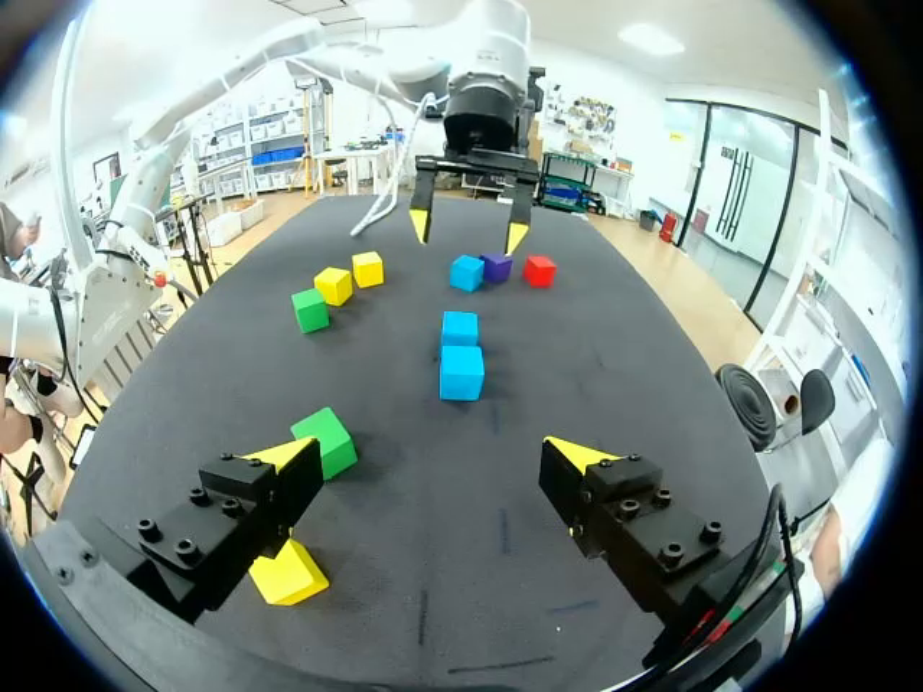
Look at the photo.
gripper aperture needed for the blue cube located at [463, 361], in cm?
From the image, the width of the blue cube located at [463, 361] is estimated at 3.1 cm.

